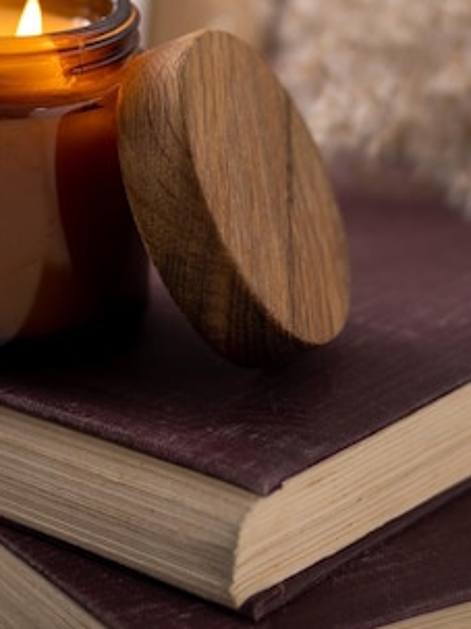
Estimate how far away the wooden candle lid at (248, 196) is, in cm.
71.3
